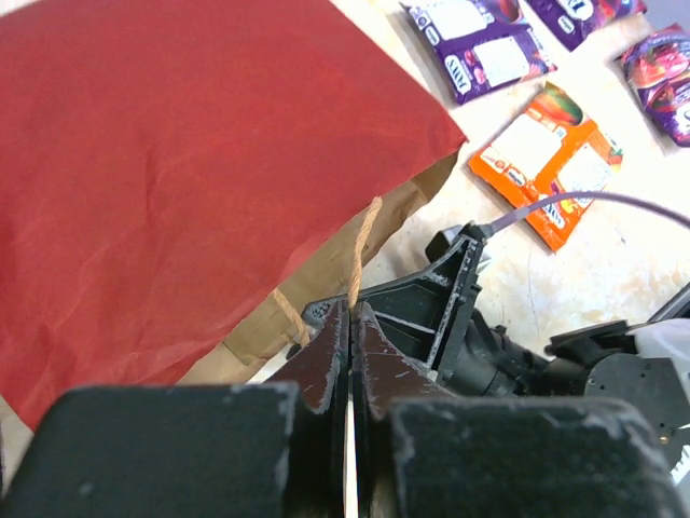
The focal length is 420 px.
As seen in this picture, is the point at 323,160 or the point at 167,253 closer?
the point at 167,253

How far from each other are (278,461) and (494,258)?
0.43m

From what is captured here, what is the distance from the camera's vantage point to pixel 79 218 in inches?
9.29

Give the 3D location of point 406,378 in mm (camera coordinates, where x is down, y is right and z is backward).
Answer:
(23, 11, -83)

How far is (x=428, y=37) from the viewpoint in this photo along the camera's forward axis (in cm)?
46.7

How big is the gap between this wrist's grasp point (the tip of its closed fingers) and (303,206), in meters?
0.12

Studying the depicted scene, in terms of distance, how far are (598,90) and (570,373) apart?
1.484ft

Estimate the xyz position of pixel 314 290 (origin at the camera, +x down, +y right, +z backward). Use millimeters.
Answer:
(28, -33, -378)

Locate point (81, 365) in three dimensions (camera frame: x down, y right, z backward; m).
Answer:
(0.056, -0.143, -0.222)

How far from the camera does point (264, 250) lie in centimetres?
24.2

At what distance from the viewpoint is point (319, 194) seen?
0.841 ft

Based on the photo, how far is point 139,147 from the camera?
0.817 feet

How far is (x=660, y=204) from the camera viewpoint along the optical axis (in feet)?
1.69

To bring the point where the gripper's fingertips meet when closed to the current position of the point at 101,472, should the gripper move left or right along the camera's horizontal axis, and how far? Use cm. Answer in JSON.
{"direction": "left", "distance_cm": 1.9}

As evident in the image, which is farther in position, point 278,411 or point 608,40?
point 608,40

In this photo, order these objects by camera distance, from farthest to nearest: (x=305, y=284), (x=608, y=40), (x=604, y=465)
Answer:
(x=608, y=40) > (x=305, y=284) > (x=604, y=465)

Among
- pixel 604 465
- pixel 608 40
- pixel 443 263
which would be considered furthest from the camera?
pixel 608 40

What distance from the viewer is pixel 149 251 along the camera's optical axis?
9.31 inches

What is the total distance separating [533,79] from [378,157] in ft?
1.17

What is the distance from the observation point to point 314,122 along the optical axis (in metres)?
0.27

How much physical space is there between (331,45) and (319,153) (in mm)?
93

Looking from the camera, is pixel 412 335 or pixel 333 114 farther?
pixel 333 114

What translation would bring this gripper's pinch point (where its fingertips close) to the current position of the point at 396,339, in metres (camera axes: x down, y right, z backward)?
(0.029, 0.026, -0.103)

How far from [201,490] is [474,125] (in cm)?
50.0

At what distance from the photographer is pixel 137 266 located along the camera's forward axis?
0.23 metres

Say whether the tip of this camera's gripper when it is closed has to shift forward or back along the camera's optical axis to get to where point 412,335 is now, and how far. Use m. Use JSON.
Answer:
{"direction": "forward", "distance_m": 0.103}

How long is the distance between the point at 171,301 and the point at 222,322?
31mm
